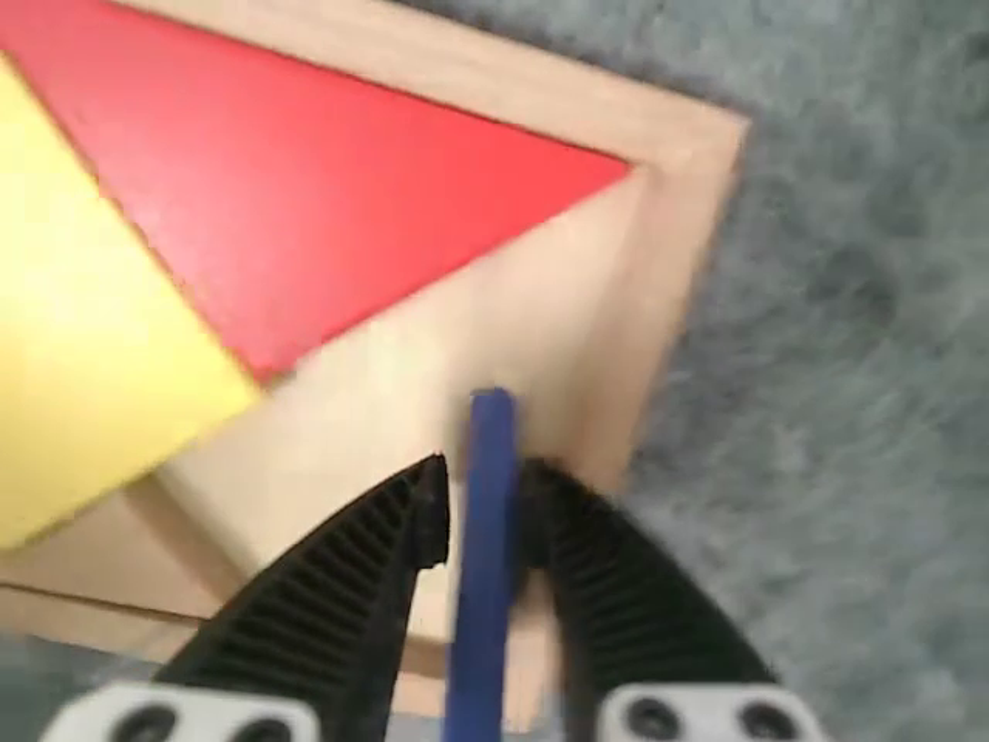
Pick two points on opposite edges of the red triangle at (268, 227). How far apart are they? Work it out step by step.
Physical size ~ 4.5 cm
Opposite edges: (231, 349), (318, 68)
Apparent size = sqrt((318 - 231)**2 + (349 - 68)**2) = 294 px
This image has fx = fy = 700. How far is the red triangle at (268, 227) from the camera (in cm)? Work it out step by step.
Distance from the camera = focal length * physical size / apparent size = 700 * 4.5 / 294 = 10.7 cm
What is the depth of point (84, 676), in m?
0.147
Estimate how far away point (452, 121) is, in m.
0.100
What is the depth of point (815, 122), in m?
0.107
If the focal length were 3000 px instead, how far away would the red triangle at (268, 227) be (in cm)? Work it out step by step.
Distance from the camera = focal length * physical size / apparent size = 3000 * 4.5 / 294 = 45.9 cm
